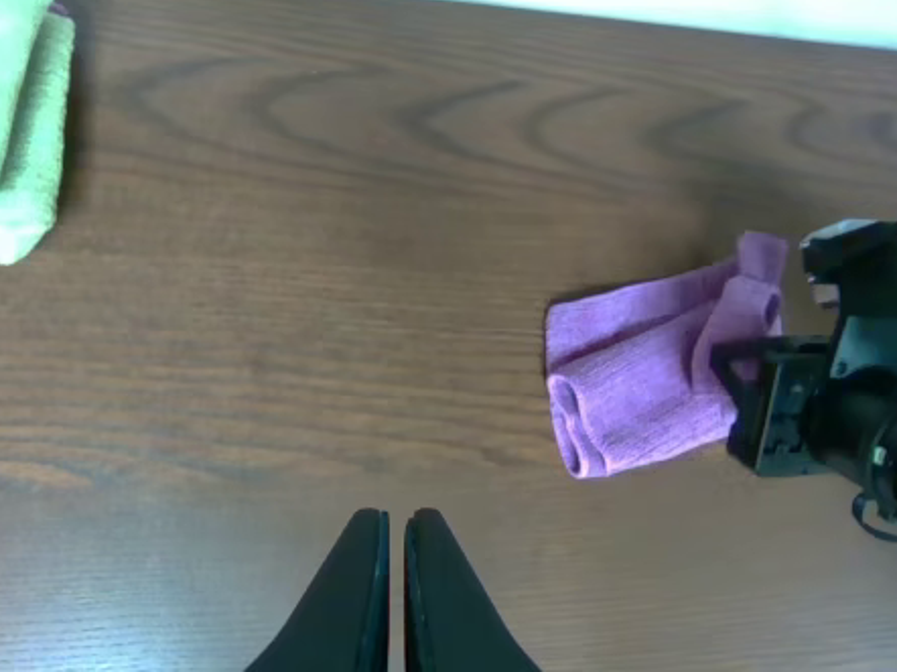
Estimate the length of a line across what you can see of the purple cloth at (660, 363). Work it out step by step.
Physical size ≈ 16.1 cm
Endpoints: (551, 405), (779, 319)
Size in pixels = √((779 - 551)² + (405 - 319)²) = 244 px
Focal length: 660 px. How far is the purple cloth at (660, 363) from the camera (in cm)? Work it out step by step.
Distance from the camera = focal length × physical size / size in pixels = 660 × 16.1 / 244 = 43.5 cm
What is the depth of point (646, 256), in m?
0.50
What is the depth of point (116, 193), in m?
0.43
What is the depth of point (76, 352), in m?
0.40
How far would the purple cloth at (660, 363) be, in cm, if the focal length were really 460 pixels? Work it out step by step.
Distance from the camera = focal length × physical size / size in pixels = 460 × 16.1 / 244 = 30.4 cm
